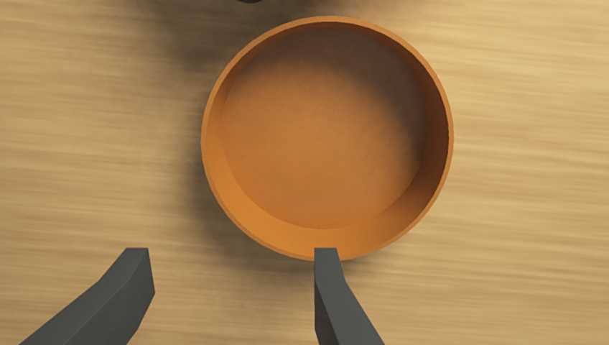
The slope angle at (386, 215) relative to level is 83 degrees.
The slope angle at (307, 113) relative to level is 0 degrees.
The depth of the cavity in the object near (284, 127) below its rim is 26 mm.
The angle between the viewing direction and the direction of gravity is 18 degrees.
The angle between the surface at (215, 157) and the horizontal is 84 degrees.
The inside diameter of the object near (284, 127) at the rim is 107 mm.
